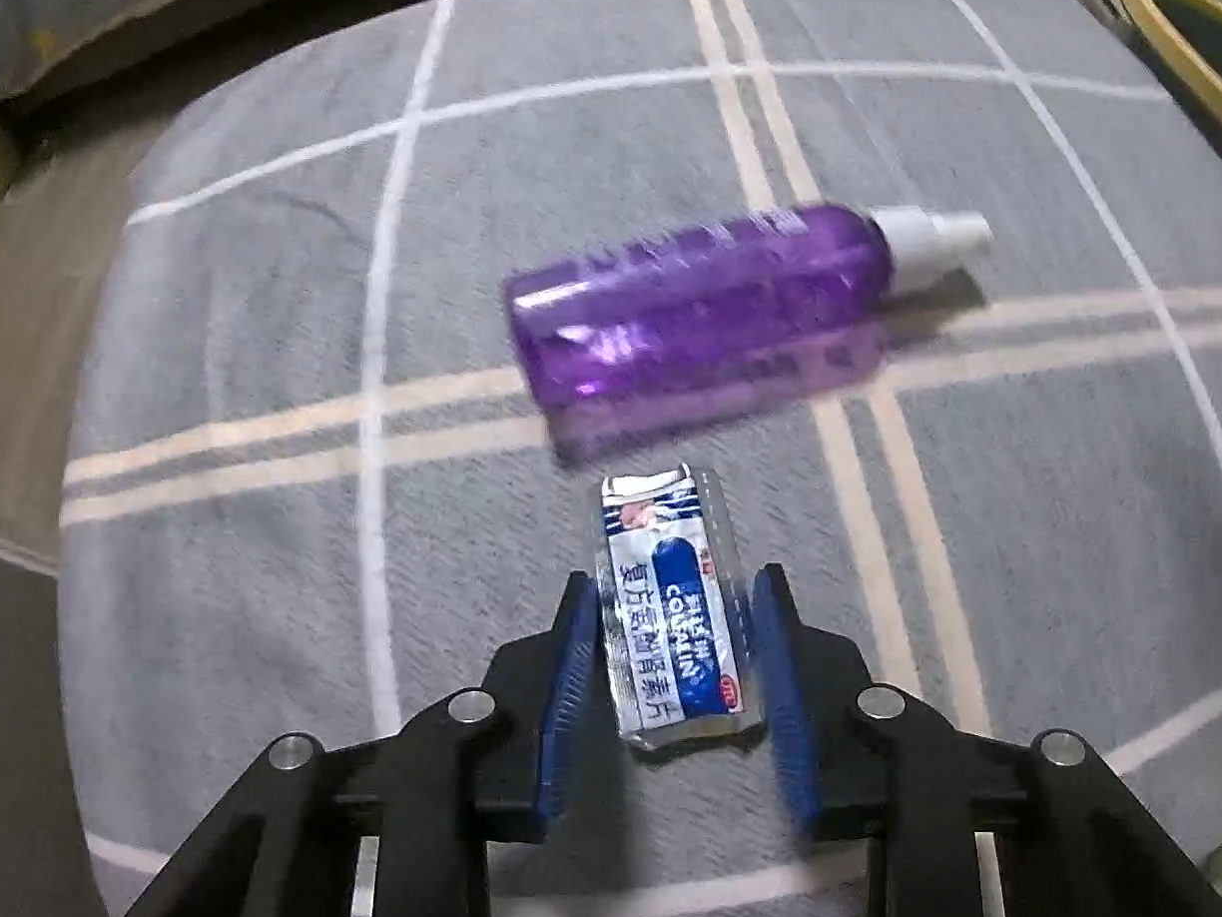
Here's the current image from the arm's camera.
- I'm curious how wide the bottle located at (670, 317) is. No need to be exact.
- Looks like 32 mm.
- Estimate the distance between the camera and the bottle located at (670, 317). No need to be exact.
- It's about 131 mm away.
